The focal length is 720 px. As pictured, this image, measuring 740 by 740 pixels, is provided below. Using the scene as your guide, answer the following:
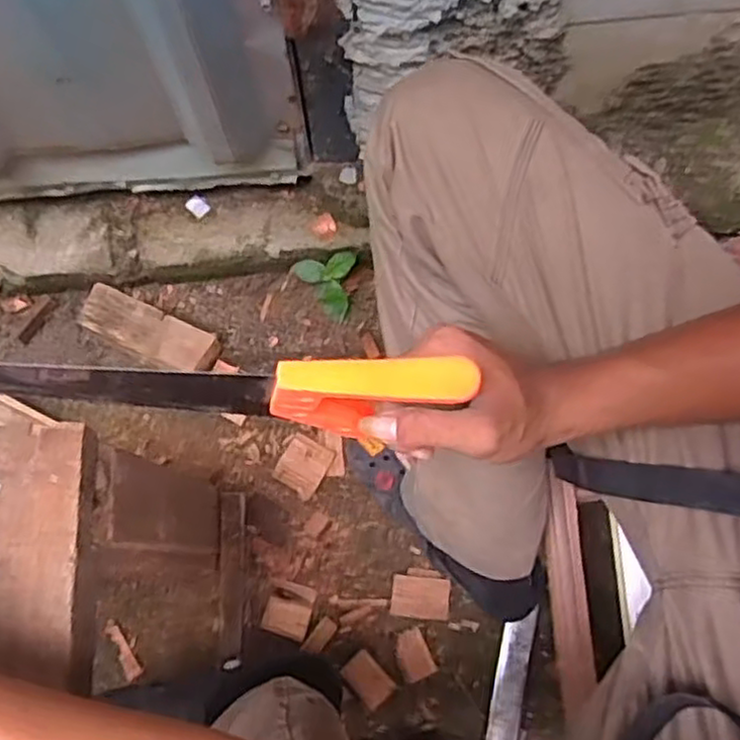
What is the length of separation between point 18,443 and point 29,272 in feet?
1.660

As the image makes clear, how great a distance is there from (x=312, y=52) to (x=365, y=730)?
0.658 m

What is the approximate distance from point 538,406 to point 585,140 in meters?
0.202

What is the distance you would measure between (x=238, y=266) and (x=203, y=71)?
0.835ft

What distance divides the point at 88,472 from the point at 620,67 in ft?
1.982

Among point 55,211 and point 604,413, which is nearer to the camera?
point 604,413

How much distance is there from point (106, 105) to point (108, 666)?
1.859ft

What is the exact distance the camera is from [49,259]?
0.825 metres

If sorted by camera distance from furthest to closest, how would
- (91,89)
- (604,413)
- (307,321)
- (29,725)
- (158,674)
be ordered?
(307,321)
(158,674)
(91,89)
(604,413)
(29,725)

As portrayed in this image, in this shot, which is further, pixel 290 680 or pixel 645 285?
pixel 290 680

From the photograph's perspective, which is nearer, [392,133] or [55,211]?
[392,133]

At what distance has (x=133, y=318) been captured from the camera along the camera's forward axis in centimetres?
82.8

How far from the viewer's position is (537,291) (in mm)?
477

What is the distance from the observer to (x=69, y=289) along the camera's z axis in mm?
865

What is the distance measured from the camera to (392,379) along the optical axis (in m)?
0.353

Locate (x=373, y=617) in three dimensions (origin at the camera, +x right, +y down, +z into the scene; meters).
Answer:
(0.004, 0.266, 0.777)

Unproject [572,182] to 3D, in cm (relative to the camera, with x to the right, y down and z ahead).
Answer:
(13.1, -12.1, 46.5)

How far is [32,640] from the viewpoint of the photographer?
36.6 cm

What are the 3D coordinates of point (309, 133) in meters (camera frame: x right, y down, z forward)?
(-0.062, -0.244, 0.747)

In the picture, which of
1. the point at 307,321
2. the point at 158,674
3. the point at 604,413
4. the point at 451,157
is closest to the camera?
the point at 604,413

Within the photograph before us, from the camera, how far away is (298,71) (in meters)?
0.646

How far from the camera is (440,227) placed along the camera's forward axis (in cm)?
49.0

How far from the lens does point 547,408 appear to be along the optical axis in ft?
1.306
